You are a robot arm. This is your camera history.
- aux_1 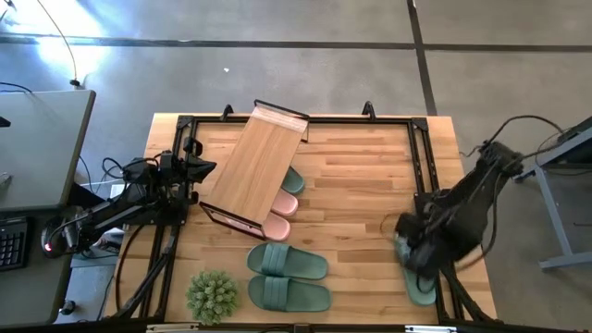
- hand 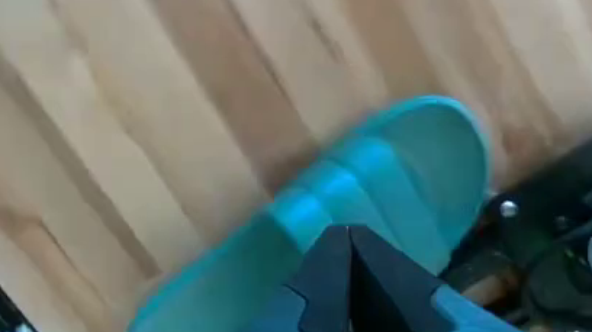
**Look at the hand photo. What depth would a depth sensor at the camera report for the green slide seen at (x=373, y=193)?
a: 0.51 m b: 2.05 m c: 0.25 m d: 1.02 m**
c

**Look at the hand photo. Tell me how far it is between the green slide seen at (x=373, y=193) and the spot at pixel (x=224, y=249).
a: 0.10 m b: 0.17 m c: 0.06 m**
a

